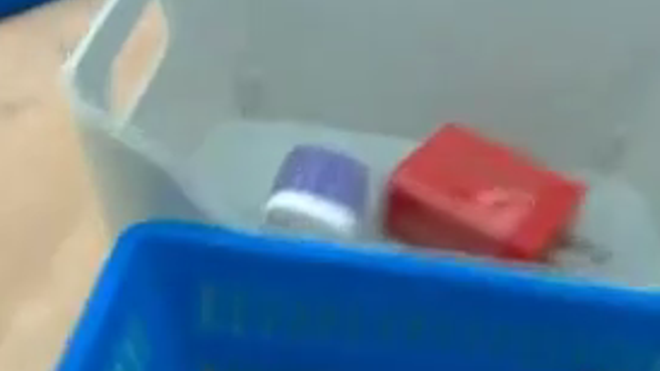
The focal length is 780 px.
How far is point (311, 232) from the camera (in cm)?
23.5
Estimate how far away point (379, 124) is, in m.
0.310
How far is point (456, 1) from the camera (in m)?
0.278
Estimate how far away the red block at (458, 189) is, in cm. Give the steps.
Physical size ≈ 6.2 cm
Endpoints: (391, 176), (578, 213)
Size in the image = √((578 - 391)² + (213 - 176)²) = 191 px
Depth = focal length · physical size / size in the image = 780 · 6.2 / 191 = 25.3 cm
